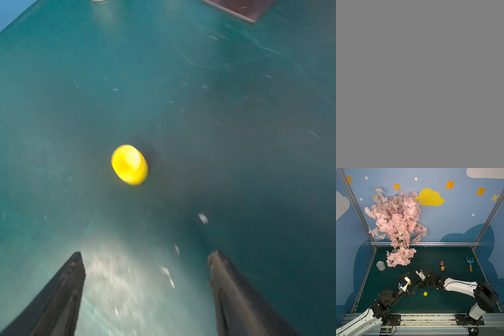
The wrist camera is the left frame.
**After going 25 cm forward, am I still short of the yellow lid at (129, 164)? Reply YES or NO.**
NO

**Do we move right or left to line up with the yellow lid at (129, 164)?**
left

